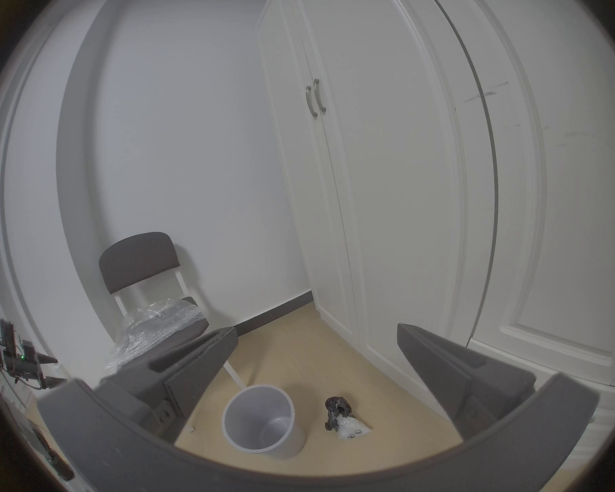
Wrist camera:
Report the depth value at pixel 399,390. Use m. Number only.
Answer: 0.526
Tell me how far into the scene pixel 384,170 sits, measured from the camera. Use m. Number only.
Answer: 0.335
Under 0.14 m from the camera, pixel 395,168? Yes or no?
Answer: no
